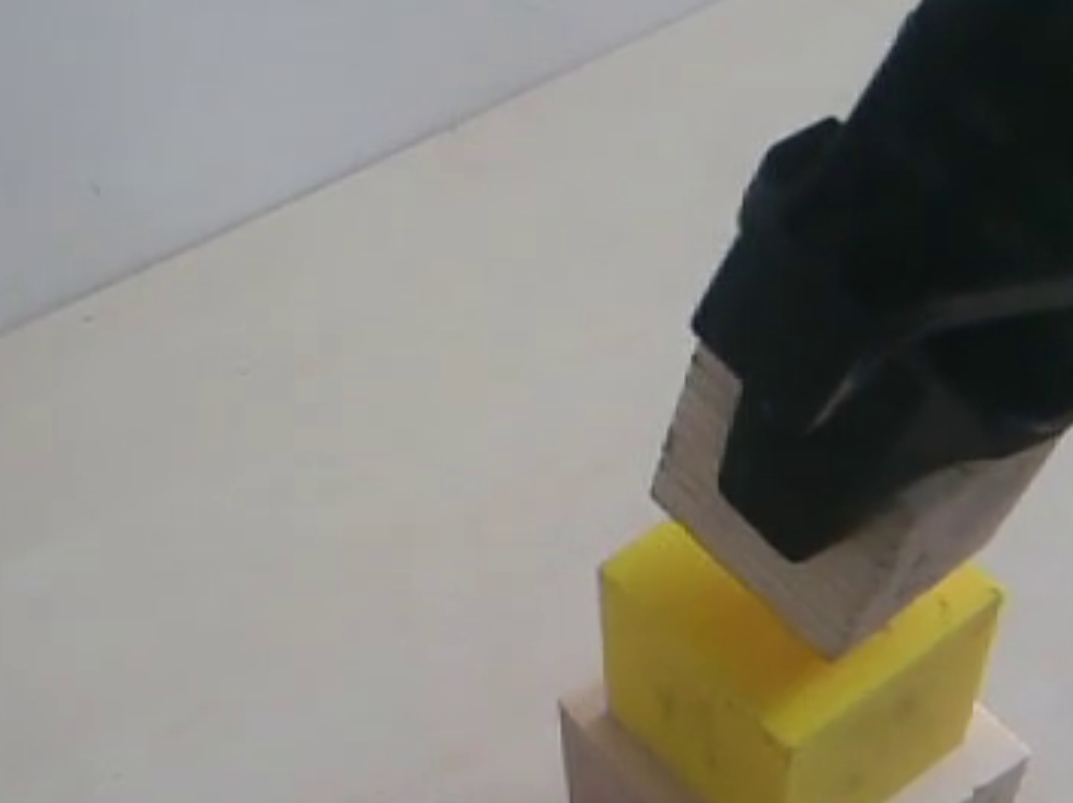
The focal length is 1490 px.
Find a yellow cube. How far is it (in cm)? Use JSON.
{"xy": [792, 740], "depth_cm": 29.2}
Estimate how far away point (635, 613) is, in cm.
31.9
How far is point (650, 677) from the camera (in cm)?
33.2
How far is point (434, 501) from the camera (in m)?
0.518
